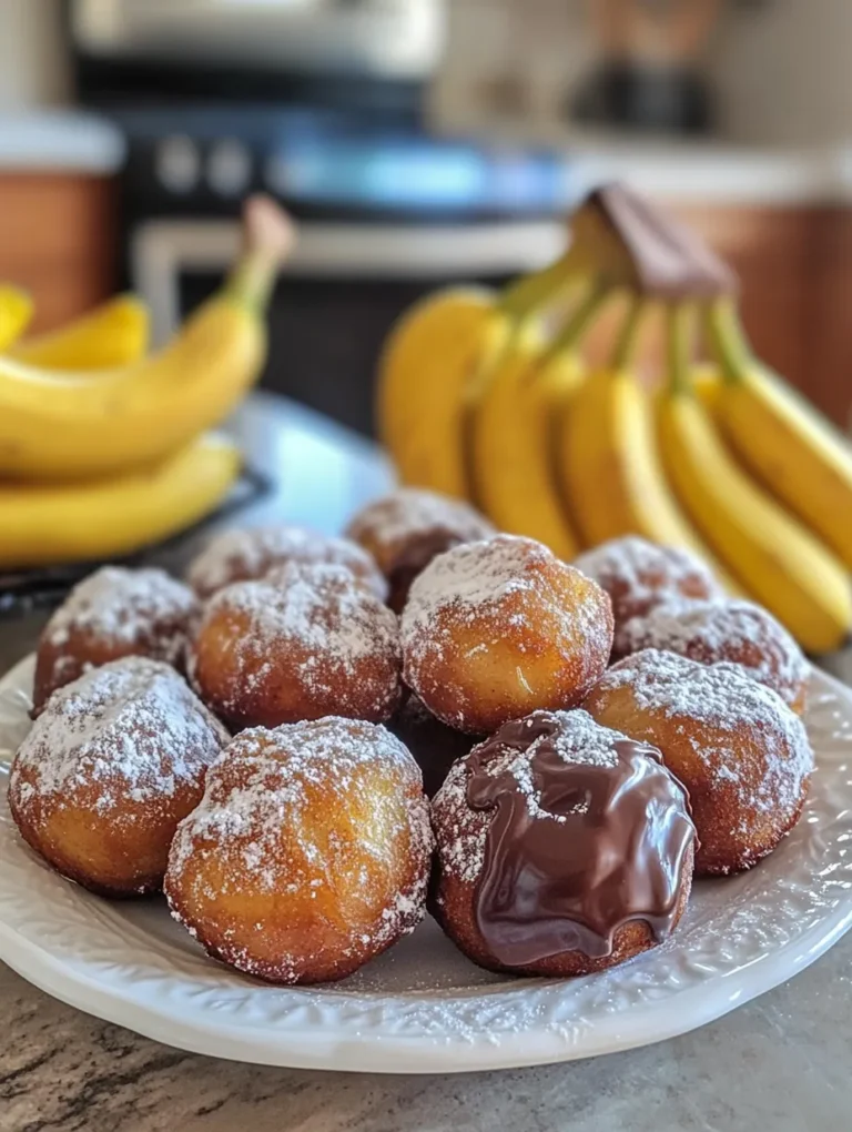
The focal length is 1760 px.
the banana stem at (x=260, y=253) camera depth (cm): 69.8
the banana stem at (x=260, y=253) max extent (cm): 4.3
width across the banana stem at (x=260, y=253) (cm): 1.7
